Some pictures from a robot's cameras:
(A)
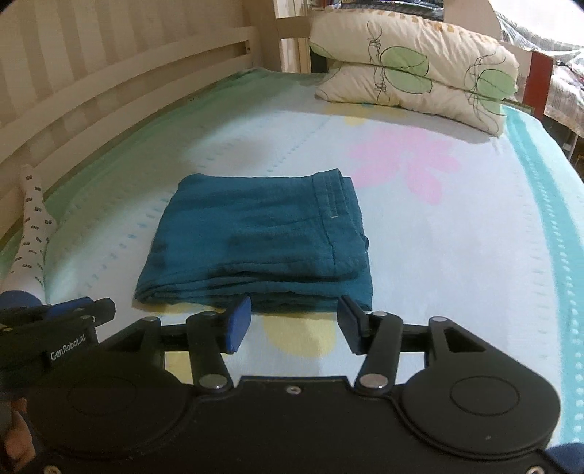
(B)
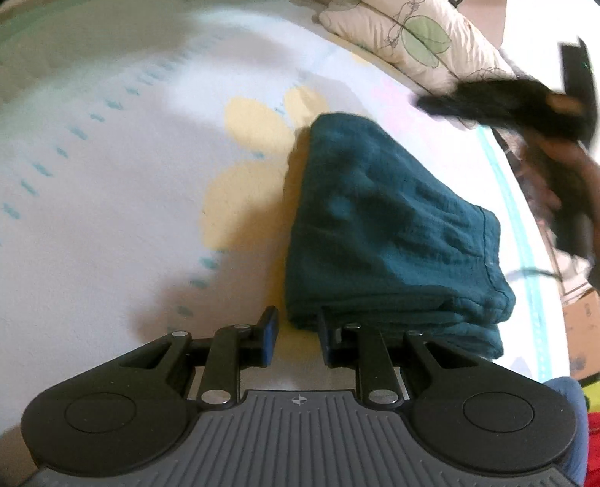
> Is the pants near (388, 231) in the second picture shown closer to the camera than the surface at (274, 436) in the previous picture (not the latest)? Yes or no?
No
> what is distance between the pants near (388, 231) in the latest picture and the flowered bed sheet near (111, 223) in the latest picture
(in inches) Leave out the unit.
7.6
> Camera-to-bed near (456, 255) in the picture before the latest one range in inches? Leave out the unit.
11.9
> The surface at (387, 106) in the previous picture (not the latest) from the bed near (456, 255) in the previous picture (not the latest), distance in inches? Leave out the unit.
21.9
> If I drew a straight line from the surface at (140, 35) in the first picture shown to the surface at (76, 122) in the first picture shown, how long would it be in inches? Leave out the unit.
13.9
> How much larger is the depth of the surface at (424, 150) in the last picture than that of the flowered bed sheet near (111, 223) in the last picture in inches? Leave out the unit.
10.2
